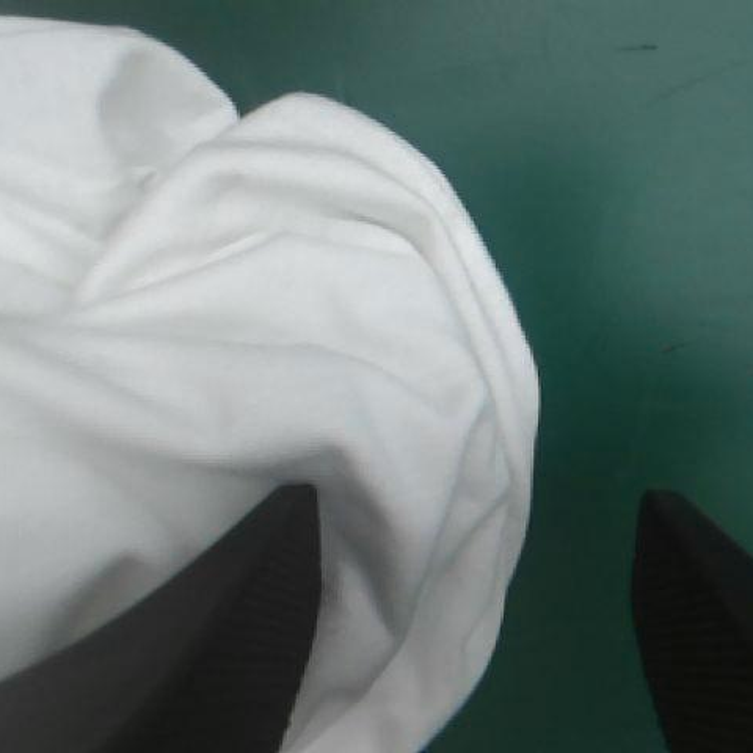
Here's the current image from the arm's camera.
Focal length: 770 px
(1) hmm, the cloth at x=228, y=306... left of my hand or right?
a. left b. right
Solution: a.
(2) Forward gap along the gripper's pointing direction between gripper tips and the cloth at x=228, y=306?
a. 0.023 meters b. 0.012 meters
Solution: b.
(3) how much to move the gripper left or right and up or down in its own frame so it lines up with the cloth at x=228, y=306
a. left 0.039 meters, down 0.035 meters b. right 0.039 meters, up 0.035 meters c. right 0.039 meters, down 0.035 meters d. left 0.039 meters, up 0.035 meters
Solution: d.
